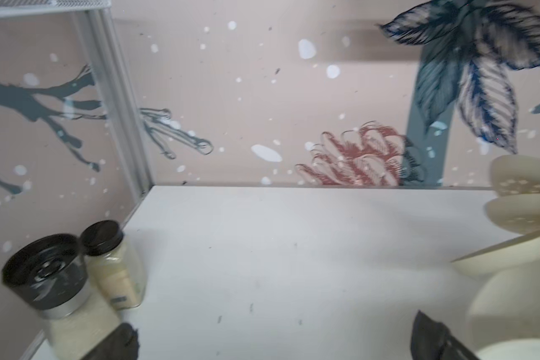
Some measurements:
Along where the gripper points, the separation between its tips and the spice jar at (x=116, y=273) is 18.1 centimeters.
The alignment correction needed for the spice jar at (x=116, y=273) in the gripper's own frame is 18.4 centimeters left and 15.7 centimeters down.
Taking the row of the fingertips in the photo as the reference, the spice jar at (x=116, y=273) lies above it.
